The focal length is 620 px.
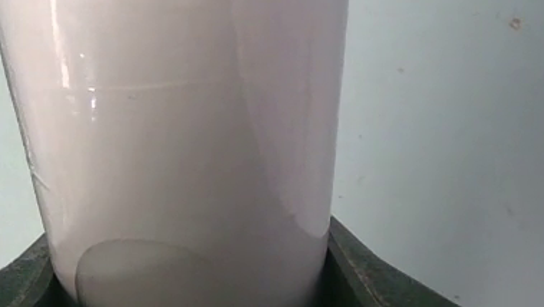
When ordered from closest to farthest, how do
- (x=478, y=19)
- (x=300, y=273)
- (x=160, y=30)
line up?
(x=160, y=30) → (x=300, y=273) → (x=478, y=19)

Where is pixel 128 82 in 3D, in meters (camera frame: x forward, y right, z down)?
(0.077, -0.018, -0.009)

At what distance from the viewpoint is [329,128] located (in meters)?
0.099

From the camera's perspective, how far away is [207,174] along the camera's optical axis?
0.084 metres

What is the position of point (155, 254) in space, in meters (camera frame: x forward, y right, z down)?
(0.089, -0.017, 0.015)

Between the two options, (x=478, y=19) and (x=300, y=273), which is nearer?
(x=300, y=273)

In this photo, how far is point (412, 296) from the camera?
0.314 ft

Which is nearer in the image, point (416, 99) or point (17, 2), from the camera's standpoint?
point (17, 2)

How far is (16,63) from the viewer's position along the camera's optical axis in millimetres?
82

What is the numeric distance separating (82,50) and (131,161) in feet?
0.053

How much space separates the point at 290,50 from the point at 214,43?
12mm

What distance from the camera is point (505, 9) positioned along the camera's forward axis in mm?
255

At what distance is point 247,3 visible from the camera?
0.076 metres

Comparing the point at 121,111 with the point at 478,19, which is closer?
the point at 121,111

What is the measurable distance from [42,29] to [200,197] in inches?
1.20

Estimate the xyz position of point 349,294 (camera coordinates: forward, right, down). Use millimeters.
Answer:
(98, 12, 22)

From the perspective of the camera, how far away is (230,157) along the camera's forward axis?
8.4 centimetres

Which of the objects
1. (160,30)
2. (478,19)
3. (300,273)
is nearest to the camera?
(160,30)

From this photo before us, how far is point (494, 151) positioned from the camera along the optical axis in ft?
0.847

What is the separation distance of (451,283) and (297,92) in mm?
197

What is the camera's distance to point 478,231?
260mm

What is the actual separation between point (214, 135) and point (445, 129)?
0.194m
